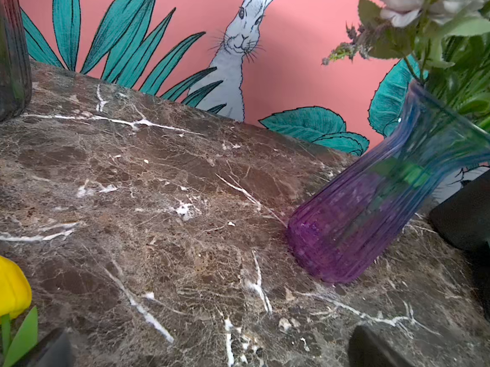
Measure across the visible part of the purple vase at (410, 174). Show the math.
True span: about 20.9 cm
Edge pixels: (318, 277), (463, 117)
Apparent span = sqrt((463 - 318)^2 + (277 - 117)^2) = 216 px
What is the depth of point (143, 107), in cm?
46.4
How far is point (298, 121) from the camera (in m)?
0.661
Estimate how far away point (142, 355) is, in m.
0.224
